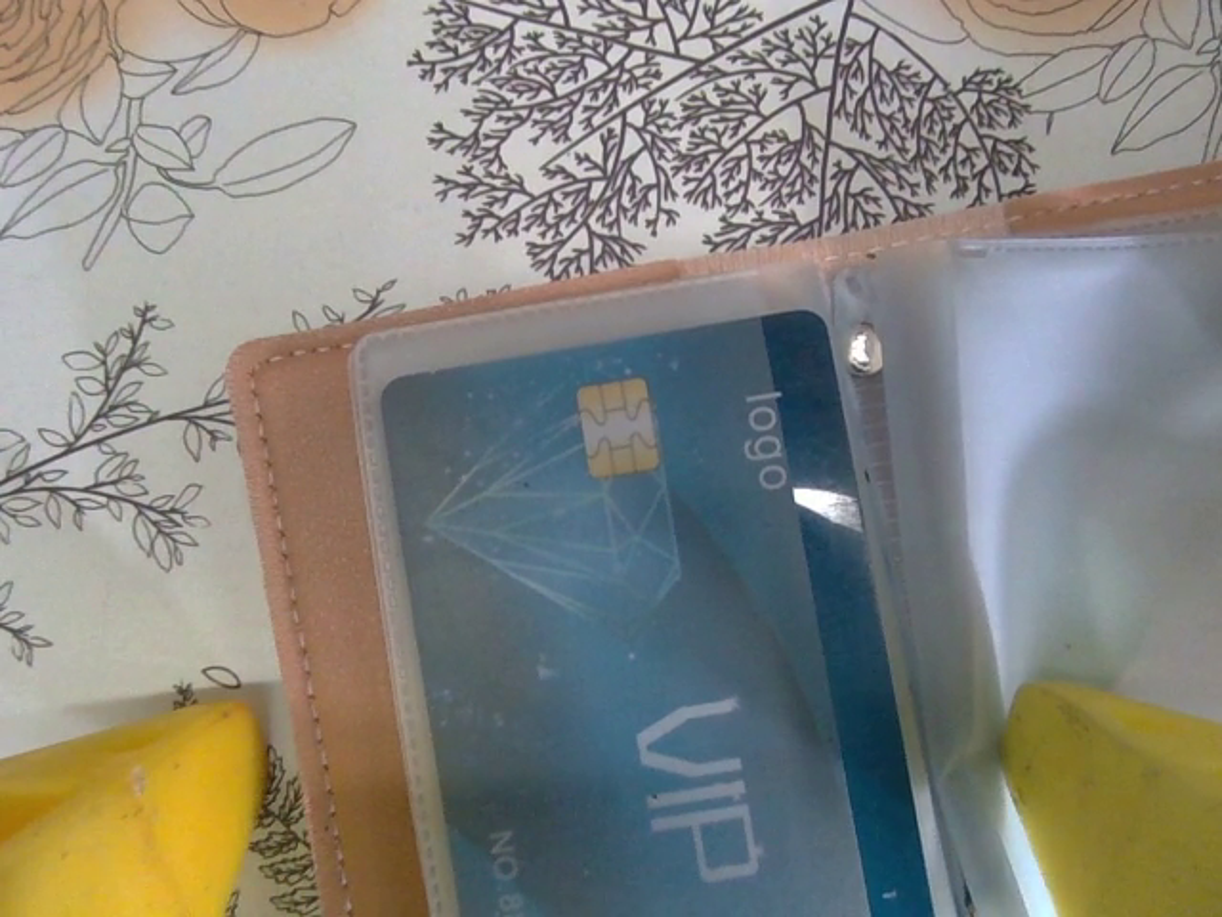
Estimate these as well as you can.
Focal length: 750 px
What is the longest measurement of the thin leaf near (281, 157), in meters?
0.021

Estimate the distance from the camera to the thin leaf near (281, 157). In meters, please.
0.101

Measure the thin leaf near (281, 157) to the card holder near (294, 386), straight line. In meters, please.
0.033

